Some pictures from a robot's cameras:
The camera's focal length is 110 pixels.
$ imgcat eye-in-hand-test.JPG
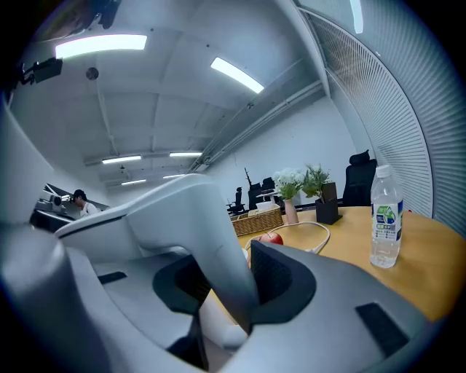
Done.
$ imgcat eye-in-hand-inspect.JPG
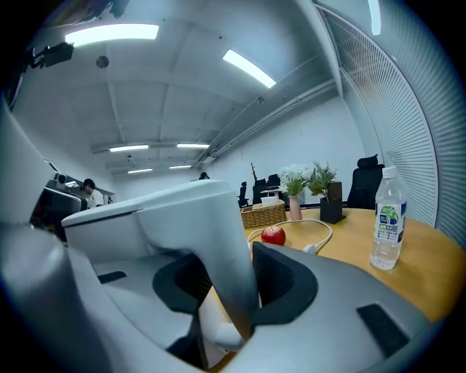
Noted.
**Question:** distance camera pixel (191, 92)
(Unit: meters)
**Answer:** 2.39 m

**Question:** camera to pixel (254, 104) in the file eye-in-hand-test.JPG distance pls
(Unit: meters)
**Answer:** 2.33 m

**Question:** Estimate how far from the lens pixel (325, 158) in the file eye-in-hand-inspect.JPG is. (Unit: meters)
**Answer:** 2.23 m

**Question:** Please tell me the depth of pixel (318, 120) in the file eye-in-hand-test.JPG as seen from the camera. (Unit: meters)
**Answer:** 2.13 m

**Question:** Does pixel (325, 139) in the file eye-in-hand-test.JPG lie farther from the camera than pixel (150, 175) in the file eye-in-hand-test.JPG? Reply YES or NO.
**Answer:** NO

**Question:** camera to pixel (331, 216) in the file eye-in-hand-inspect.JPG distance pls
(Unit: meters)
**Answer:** 0.36 m

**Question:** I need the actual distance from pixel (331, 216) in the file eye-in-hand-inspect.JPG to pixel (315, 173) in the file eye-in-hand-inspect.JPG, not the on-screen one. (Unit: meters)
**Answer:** 0.21 m

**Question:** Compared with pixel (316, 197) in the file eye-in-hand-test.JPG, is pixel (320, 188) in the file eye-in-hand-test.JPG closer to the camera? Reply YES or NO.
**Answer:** YES

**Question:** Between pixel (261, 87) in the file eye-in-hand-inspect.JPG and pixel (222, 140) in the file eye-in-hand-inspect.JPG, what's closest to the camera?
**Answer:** pixel (261, 87) in the file eye-in-hand-inspect.JPG

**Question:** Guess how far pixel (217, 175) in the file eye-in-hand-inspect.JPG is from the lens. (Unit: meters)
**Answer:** 6.54 m

